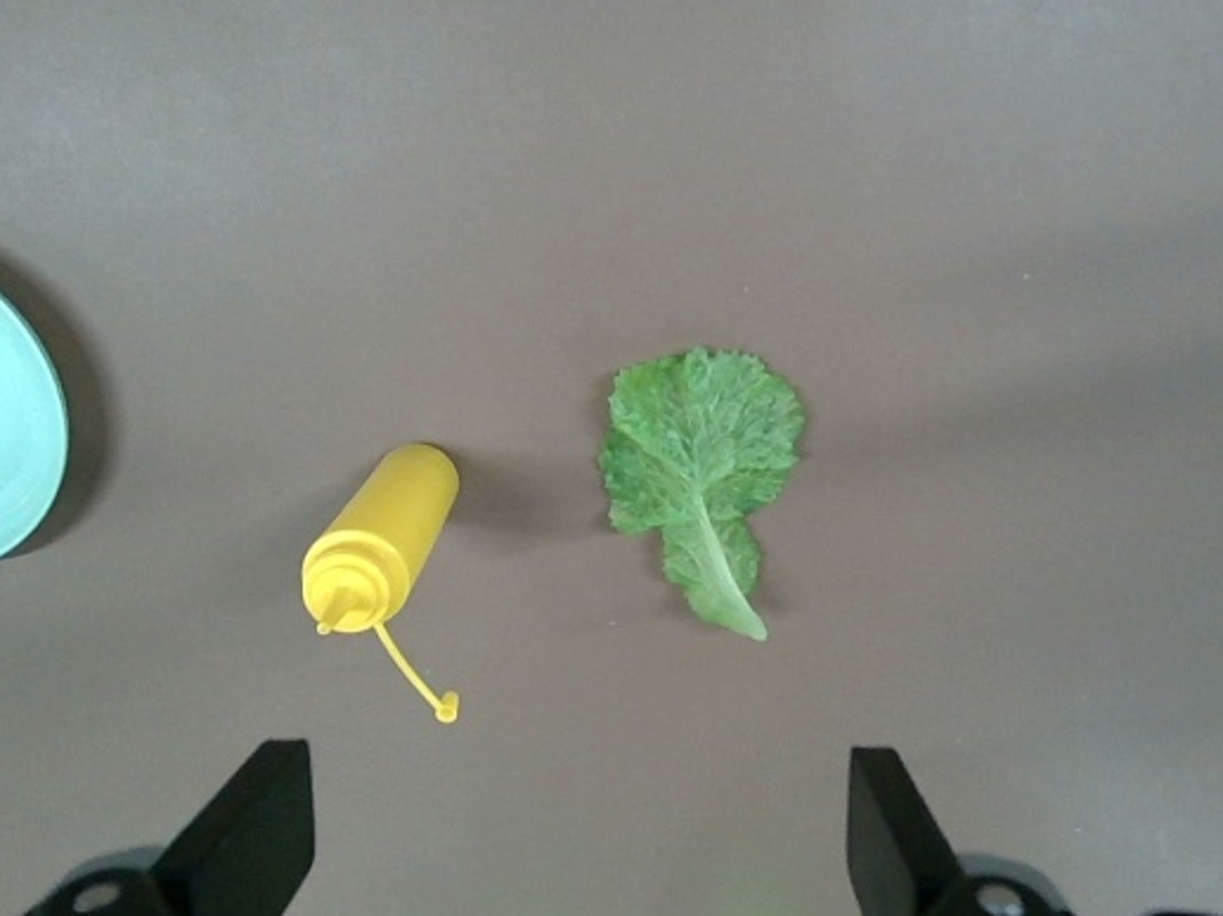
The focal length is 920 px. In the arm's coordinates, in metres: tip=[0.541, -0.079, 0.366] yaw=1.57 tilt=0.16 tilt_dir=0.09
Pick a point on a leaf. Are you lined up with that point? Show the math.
Leaf: pixel (699, 453)
Spot straight below the gripper: (613, 365)
Error right in the picture ≈ 0.047 m
Error up in the picture ≈ -0.047 m
Picture right, in the arm's axes = (cos(yaw), sin(yaw)) = (cos(1.57), sin(1.57)) = (0.001, 1.000)
Picture up, in the arm's axes = (-sin(yaw), cos(yaw)) = (-1.000, 0.001)
Move = error right · picture right + error up · picture up = 0.047 · (0.001, 1.000) + (-0.047) · (-1.000, 0.001) = (0.047, 0.047) m
Target = tip + move = (0.541, -0.079) + (0.047, 0.047) = (0.588, -0.032) m
Length of the move = √(0.047² + 0.047²) = 0.066 m
Lined up (within 0.02 m)? 0.066 ≥ 0.02, so no
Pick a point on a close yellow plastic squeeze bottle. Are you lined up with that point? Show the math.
Close yellow plastic squeeze bottle: pixel (367, 559)
Spot straight below the gripper: (613, 365)
Error right in the picture ≈ -0.102 m
Error up in the picture ≈ -0.050 m
Picture right, in the arm's axes = (cos(yaw), sin(yaw)) = (cos(1.57), sin(1.57)) = (0.001, 1.000)
Picture up, in the arm's axes = (-sin(yaw), cos(yaw)) = (-1.000, 0.001)
Move = error right · picture right + error up · picture up = -0.102 · (0.001, 1.000) + (-0.050) · (-1.000, 0.001) = (0.050, -0.102) m
Target = tip + move = (0.541, -0.079) + (0.050, -0.102) = (0.591, -0.181) m
Length of the move = √(0.050² + (-0.102)²) = 0.114 m
Lined up (within 0.02 m)? 0.114 ≥ 0.02, so no
